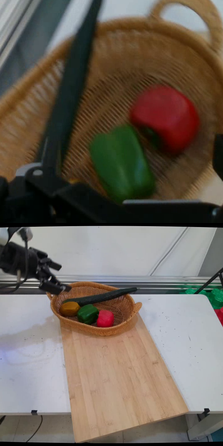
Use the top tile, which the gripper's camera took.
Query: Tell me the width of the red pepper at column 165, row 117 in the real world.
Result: About 59 millimetres, judging by the image.
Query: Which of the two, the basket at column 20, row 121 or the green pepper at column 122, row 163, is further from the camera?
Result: The more distant is the basket.
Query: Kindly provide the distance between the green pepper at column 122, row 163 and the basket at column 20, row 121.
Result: Somewhere around 175 millimetres.
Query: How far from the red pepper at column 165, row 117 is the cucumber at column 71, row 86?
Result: The distance is about 134 millimetres.
